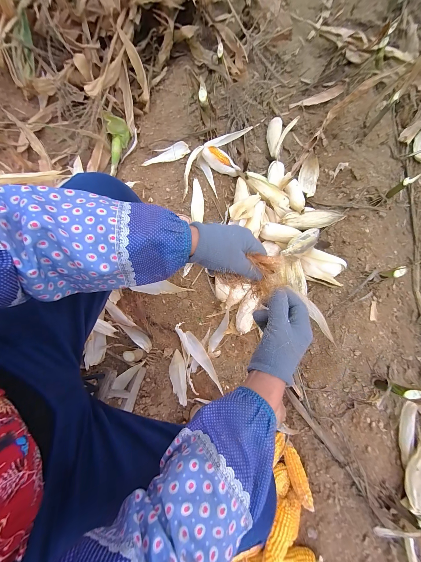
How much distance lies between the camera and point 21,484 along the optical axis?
18.2cm

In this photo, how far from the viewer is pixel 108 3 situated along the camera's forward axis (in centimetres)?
100.8

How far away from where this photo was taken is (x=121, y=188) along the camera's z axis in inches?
12.68

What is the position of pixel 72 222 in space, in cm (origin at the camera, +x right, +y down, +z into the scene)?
(-14.6, -6.2, 21.9)

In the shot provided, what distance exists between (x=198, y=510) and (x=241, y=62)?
1374 mm

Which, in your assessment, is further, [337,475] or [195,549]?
[337,475]

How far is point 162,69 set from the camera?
3.223ft

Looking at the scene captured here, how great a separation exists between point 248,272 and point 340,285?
1.878ft

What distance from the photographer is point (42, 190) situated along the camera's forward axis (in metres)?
0.224

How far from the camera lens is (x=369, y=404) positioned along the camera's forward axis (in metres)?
0.599

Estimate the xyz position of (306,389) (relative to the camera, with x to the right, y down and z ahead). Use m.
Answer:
(0.294, 0.330, 0.638)

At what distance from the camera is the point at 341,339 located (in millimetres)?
662

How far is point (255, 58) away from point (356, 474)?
5.165 ft

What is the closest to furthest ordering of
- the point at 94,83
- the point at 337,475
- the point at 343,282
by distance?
the point at 337,475 < the point at 343,282 < the point at 94,83

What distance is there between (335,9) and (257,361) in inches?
76.54

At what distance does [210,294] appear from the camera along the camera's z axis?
0.747 meters

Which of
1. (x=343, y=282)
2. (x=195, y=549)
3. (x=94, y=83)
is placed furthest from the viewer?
(x=94, y=83)

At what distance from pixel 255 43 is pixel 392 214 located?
0.943 meters

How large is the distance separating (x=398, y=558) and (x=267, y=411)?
824 mm

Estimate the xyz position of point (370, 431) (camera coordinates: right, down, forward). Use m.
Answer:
(0.453, 0.426, 0.588)

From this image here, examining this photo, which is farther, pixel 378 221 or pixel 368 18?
pixel 368 18

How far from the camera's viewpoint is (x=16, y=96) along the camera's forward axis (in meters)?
0.908

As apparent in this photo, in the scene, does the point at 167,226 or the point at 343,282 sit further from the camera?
the point at 343,282
